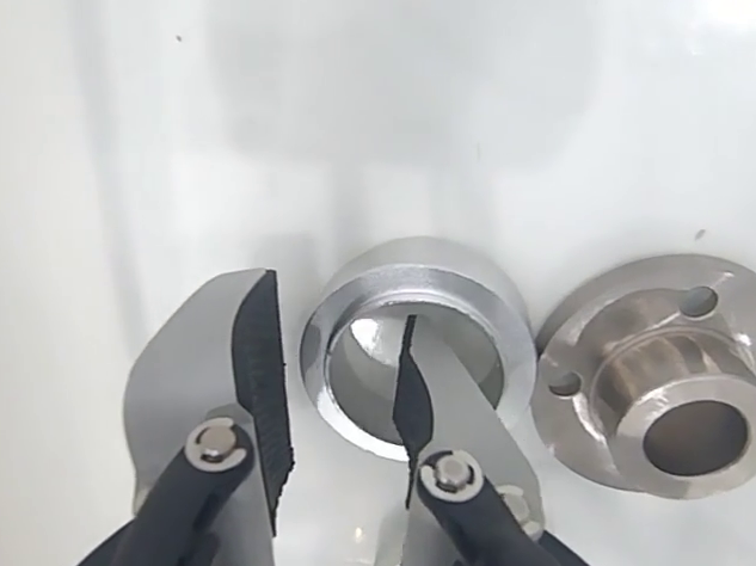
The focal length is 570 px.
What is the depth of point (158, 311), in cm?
13.9
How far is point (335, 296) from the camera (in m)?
0.119
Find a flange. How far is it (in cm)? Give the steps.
Location: (675, 375)
Edge pixels: (651, 493), (696, 255)
Span in the image = √((696 - 651)² + (493 - 255)²) = 242 px
True span ≈ 4.8 cm
Depth = focal length × true span / span in the image = 570 × 4.8 / 242 = 11.3 cm
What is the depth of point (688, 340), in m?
0.107
